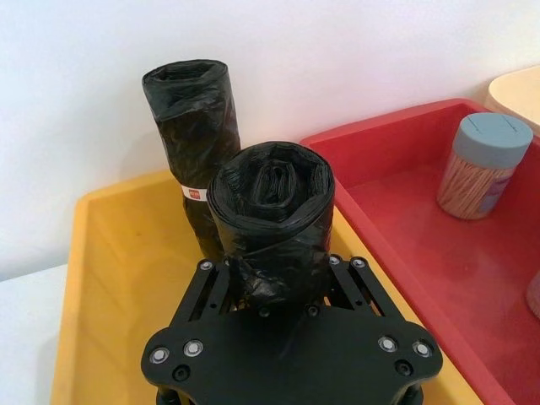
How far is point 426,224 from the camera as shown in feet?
0.98

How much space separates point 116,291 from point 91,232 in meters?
0.05

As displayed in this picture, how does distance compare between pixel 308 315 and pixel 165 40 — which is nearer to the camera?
pixel 308 315

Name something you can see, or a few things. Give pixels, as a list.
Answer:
- garbage bag (272,198)

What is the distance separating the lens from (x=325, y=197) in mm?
114

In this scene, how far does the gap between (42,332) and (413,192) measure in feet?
1.13

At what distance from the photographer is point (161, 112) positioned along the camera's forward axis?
0.587 feet

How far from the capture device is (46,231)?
11.43 inches

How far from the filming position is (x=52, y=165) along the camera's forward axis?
25.6 centimetres

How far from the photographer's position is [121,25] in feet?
0.68

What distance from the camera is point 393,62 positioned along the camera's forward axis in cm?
28.9

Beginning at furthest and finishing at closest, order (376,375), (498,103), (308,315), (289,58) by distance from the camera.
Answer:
(498,103) → (289,58) → (308,315) → (376,375)

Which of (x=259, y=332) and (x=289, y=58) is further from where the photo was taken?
(x=289, y=58)

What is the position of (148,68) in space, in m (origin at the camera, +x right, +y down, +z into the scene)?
(-0.084, -0.093, 0.229)

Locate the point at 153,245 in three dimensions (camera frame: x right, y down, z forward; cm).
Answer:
(-10.6, 3.8, 30.4)

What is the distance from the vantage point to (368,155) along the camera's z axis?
323 mm

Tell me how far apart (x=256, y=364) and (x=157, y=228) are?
0.22m

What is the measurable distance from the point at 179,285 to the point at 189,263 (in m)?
0.02
